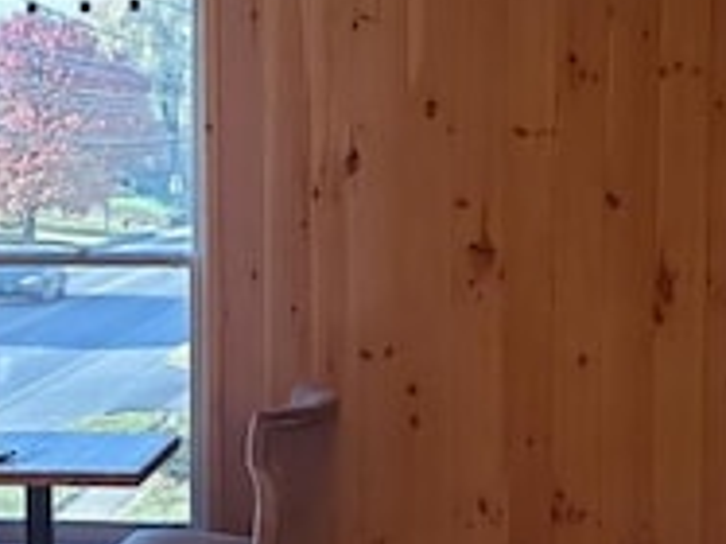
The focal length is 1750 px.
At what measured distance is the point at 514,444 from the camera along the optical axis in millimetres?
4711

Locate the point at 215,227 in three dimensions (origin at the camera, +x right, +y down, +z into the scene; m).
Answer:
(-0.40, -0.12, 4.70)

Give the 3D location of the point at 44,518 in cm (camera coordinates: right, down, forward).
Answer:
(-79, 62, 432)

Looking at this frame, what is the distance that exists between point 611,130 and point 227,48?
1029 mm

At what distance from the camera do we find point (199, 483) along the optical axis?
4.80 m

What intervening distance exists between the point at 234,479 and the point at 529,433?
0.80 m

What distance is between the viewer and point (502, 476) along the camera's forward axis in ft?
15.5

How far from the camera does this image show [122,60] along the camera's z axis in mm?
4760

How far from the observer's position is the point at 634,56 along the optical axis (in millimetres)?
4609

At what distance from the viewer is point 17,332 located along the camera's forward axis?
4.85 m

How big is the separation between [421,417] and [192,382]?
0.64m

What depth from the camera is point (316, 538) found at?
4.69m

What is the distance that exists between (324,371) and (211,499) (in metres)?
0.47

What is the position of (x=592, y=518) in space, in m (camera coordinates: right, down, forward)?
(0.61, 0.66, 4.72)

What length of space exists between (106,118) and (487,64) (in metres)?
1.04

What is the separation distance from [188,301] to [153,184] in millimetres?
335

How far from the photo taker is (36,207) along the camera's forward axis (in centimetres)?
481

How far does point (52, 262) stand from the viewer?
15.7ft
